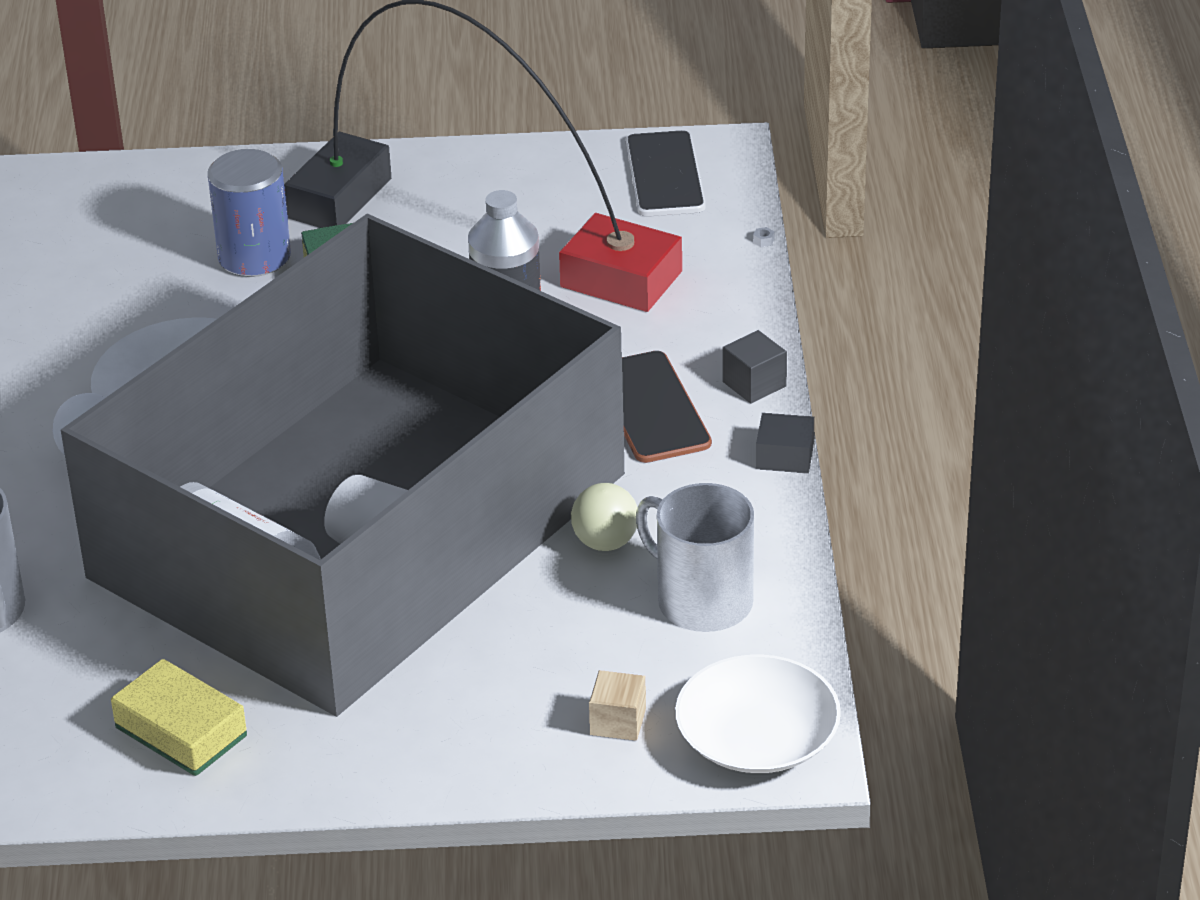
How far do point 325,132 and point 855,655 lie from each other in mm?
1454

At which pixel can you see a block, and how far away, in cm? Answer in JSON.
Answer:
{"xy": [754, 366], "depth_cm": 295.9}

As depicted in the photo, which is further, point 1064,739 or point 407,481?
point 1064,739

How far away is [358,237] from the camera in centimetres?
294.3

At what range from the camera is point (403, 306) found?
2.979 m

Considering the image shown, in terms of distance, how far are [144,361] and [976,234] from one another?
1988mm

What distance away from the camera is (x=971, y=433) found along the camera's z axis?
4.378 meters

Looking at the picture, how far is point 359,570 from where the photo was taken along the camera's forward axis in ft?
8.562

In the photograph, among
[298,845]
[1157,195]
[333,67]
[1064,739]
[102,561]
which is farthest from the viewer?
[333,67]

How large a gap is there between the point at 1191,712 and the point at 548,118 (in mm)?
2675

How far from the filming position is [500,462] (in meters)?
2.724

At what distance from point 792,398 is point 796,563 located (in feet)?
0.778

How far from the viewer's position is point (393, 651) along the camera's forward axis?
270.1 centimetres

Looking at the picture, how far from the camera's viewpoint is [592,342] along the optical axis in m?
2.830

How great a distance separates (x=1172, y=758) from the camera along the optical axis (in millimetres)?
2547

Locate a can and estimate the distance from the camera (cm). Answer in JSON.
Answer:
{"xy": [249, 212], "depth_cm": 311.0}

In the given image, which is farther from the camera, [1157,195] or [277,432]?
[1157,195]

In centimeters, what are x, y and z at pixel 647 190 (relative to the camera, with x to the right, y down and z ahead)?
(4.9, -26.8, 325.1)

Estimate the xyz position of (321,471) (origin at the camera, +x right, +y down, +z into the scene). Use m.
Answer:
(-0.258, 0.020, 2.918)
